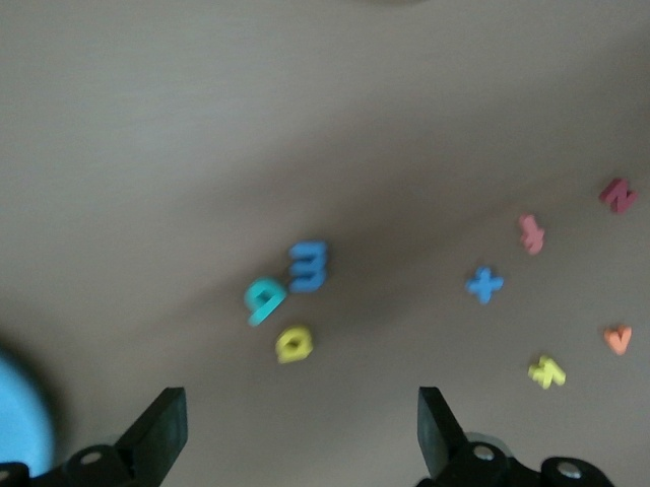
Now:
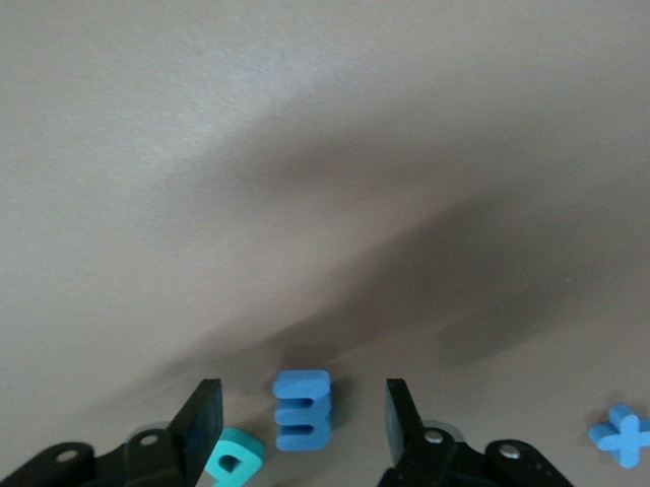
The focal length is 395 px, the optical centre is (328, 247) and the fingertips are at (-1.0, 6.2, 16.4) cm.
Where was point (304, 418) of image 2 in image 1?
[308, 270]
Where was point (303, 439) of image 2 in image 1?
[307, 284]
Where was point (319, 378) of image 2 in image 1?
[318, 245]
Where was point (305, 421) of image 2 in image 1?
[308, 272]
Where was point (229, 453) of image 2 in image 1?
[264, 290]
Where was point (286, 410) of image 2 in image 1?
[297, 266]
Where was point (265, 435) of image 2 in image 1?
[284, 283]
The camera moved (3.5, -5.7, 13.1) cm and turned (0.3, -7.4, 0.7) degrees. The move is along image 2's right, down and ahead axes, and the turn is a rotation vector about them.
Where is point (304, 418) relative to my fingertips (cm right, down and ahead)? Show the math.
In image 1: (308, 270)
Lens distortion: small
Corrected for the turn = (308, 270) rotated by (-0.3, 7.4, -0.7) degrees = (359, 272)
Shift in y = 272 - 418 = -146 px
Pixels from centre = 272 - 247 = 25 px
Depth = (focal length * move down - pixels from centre * move ahead) / shift = (395 * (-5.7) - 25 * 13.1) / (-146) = (-2251.5 - 327.5) / (-146) = -2579 / (-146) = 17.7 cm
Right of the camera = (x - centre x) * depth / focal length = (304 - 328) * 17.7 / 395 = -1.1 cm
Down from the camera = (y - centre y) * depth / focal length = (418 - 247) * 17.7 / 395 = 7.7 cm
From the fingertips = (right, down, depth) - fingertips = (-1.1, 7.7, 17.7) - (-1.0, 6.2, 16.4) = (-0.1, 1.5, 1.3) cm
Is that point where the fingertips would close? maybe
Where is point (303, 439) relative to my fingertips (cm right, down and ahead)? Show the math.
In image 1: (307, 284)
Lens distortion: small
Corrected for the turn = (307, 284) rotated by (-0.3, 7.4, -0.7) degrees = (359, 286)
Shift in y = 286 - 439 = -153 px
Pixels from centre = 286 - 247 = 39 px
Depth = (focal length * move down - pixels from centre * move ahead) / shift = (395 * (-5.7) - 39 * 13.1) / (-153) = (-2251.5 - 510.9) / (-153) = -2762.4 / (-153) = 18.1 cm
Right of the camera = (x - centre x) * depth / focal length = (303 - 328) * 18.1 / 395 = -1.1 cm
Down from the camera = (y - centre y) * depth / focal length = (439 - 247) * 18.1 / 395 = 8.8 cm
From the fingertips = (right, down, depth) - fingertips = (-1.1, 8.8, 18.1) - (-1.0, 6.2, 16.4) = (-0.1, 2.6, 1.7) cm
Is that point where the fingertips would close? no
